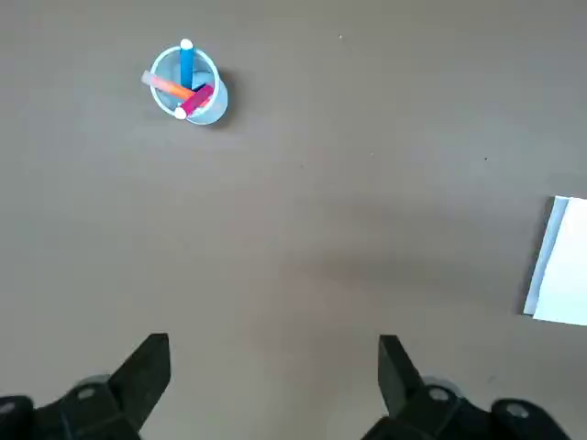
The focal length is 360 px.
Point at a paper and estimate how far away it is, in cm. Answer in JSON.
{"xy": [559, 261], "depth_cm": 60.7}
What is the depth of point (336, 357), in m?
0.639
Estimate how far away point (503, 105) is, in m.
0.565
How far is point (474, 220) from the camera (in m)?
0.597
